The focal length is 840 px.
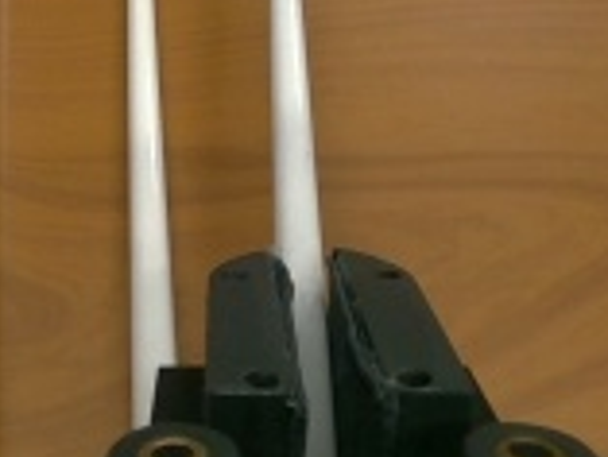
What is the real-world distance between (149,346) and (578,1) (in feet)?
0.44

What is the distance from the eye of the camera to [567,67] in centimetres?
17.8

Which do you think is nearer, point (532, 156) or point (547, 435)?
point (547, 435)

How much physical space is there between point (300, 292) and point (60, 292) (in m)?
0.04

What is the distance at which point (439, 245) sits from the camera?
142 millimetres

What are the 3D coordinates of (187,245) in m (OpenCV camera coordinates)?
(-0.019, 0.003, 0.133)

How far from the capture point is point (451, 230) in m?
0.14

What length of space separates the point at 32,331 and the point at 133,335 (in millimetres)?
16

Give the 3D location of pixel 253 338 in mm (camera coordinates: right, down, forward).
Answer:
(-5, 11, 83)

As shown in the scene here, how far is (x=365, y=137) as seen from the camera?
15.6 cm

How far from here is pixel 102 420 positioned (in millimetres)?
112

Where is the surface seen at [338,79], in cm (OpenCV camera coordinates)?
(0.6, -2.8, 16.5)

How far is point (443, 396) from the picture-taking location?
2.97 inches

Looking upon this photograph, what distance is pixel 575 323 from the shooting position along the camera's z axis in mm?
137

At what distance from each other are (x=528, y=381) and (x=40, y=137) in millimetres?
89

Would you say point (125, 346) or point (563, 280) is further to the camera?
point (563, 280)

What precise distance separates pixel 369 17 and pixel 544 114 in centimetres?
4.0

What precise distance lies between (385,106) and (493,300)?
0.148 ft

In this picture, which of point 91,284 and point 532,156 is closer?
point 91,284

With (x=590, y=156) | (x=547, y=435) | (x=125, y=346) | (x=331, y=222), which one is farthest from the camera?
(x=590, y=156)

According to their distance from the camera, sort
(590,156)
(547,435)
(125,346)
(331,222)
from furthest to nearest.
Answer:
(590,156) → (331,222) → (125,346) → (547,435)

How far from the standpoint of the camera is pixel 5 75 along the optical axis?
0.15m

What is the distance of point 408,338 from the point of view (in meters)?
0.08
